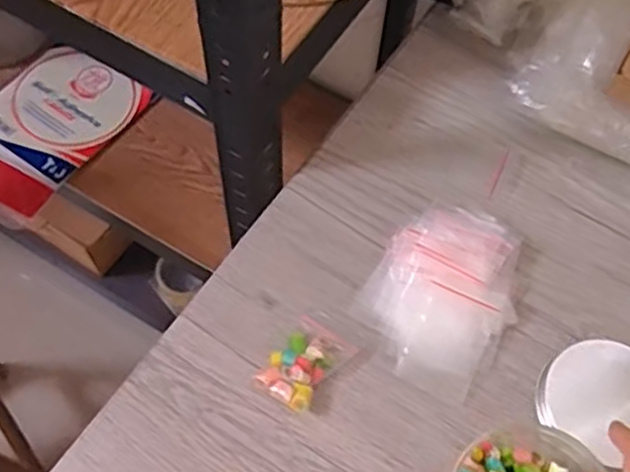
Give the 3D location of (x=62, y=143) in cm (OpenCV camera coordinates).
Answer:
(-32.7, -12.0, 93.0)

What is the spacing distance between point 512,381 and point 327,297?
14.3 centimetres

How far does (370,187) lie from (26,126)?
1.841 ft

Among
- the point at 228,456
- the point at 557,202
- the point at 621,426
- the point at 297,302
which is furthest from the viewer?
the point at 557,202

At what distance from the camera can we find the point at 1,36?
3.240 feet

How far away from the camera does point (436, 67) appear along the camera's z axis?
0.645 meters

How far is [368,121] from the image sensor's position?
0.620 meters

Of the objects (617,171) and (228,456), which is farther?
(617,171)

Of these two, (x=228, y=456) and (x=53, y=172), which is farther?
(x=53, y=172)

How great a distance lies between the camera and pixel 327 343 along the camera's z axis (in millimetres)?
511

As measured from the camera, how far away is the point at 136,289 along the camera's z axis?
1.305 metres

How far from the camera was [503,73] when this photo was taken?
642 millimetres

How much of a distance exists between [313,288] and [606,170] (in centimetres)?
26.4

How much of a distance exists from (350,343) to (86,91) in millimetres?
636

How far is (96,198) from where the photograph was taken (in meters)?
0.917

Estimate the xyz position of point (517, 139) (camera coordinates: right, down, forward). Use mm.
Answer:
(170, -81, 614)

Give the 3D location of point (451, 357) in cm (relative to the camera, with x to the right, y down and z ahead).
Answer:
(9.6, 8.5, 51.2)

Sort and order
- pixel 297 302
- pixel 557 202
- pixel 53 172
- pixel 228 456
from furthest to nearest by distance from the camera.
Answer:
pixel 53 172 > pixel 557 202 > pixel 297 302 > pixel 228 456

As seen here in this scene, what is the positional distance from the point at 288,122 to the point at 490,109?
1.278 feet

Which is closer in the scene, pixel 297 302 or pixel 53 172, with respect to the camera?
pixel 297 302

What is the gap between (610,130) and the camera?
0.560 meters

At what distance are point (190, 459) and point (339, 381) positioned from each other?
114 mm

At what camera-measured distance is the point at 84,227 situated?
1.170m
